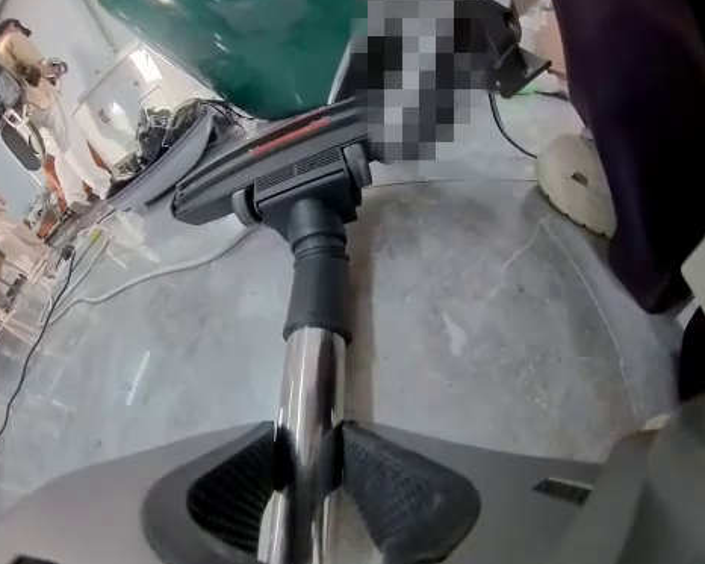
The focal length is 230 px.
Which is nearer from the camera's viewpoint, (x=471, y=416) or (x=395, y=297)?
(x=471, y=416)

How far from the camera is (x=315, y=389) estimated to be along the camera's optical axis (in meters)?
0.105

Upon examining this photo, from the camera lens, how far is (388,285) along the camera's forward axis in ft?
0.576

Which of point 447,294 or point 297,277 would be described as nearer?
point 297,277

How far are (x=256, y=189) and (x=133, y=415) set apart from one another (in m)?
0.222

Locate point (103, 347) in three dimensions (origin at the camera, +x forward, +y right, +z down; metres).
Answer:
(0.175, -0.308, 0.074)

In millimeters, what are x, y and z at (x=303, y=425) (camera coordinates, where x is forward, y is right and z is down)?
(95, -22, 69)

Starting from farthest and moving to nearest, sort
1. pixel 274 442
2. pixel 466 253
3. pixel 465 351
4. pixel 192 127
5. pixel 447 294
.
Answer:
1. pixel 192 127
2. pixel 466 253
3. pixel 447 294
4. pixel 465 351
5. pixel 274 442

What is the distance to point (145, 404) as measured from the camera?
0.420 ft

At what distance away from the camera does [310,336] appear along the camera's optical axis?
11.8 centimetres

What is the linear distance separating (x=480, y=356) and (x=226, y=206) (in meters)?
0.214

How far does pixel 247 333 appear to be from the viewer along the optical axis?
16.3 centimetres

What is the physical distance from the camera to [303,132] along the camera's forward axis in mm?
166

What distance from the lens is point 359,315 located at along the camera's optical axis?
0.530 ft

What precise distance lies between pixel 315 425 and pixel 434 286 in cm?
12.5

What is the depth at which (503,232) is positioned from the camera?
0.196 meters

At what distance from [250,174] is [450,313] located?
179mm

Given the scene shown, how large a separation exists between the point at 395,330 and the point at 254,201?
5.28 inches

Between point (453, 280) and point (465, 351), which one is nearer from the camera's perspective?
point (465, 351)

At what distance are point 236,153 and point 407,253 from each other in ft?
0.562

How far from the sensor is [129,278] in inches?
9.98

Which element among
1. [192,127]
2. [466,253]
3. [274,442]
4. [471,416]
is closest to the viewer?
[274,442]

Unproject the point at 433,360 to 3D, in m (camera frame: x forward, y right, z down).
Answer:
(0.135, 0.051, 0.047)
